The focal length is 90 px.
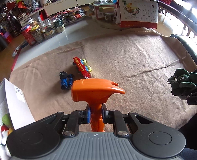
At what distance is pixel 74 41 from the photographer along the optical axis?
1.405 ft

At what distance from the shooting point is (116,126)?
0.228 ft

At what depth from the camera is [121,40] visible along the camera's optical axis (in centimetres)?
39.1

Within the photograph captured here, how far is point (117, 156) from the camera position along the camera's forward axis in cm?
3.9

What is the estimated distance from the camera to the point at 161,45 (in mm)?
367

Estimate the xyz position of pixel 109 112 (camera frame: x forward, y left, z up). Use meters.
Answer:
(0.107, -0.016, -0.033)

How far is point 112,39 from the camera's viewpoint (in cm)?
39.9

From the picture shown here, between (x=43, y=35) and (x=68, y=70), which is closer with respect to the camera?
(x=68, y=70)

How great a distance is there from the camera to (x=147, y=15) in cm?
31.8

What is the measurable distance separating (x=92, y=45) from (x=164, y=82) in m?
0.342

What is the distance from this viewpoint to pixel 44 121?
0.072 metres

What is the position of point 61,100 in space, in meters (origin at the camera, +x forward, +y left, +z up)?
(0.288, 0.115, -0.050)

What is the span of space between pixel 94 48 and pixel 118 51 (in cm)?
10.2

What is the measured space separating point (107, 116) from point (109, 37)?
16.37 inches

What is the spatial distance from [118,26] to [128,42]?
0.397 ft

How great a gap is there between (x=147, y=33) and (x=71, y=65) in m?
0.440

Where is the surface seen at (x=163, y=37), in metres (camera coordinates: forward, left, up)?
(0.384, -0.401, 0.287)

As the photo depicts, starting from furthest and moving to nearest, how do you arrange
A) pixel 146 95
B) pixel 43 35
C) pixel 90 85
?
pixel 43 35
pixel 146 95
pixel 90 85

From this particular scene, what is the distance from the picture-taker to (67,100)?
0.287 meters

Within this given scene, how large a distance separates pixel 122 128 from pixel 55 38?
0.587m

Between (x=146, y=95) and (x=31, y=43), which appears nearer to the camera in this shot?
(x=146, y=95)

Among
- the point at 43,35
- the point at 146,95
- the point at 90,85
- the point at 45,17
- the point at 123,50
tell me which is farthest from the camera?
the point at 45,17
